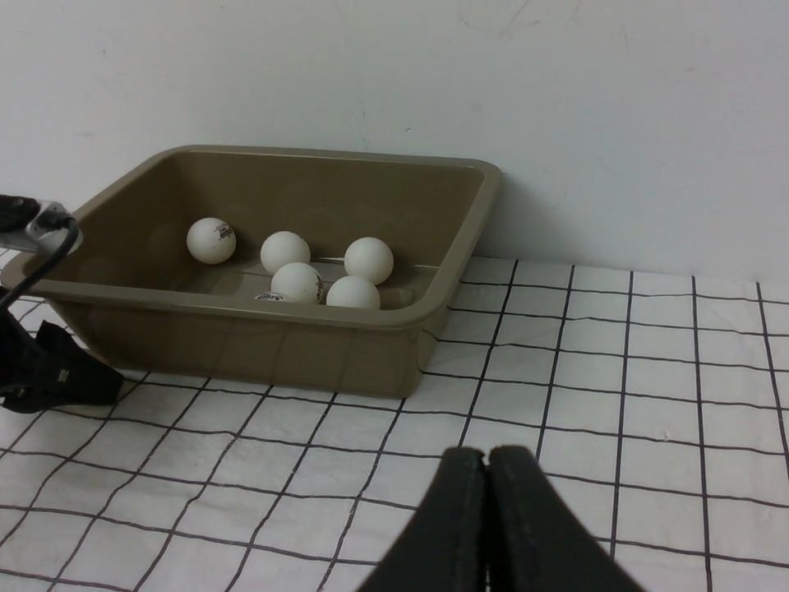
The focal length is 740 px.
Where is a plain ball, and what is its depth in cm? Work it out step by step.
Location: (367, 256)
Endpoints: (347, 250), (392, 267)
Size in the image = √((392 - 347)² + (267 - 250)²) = 48 px
True size ≈ 3.9 cm
Distance = focal length × true size / size in the image = 740 × 3.9 / 48 = 60.1 cm
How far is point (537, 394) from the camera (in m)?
0.502
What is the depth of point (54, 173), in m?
0.730
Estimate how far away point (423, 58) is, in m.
0.564
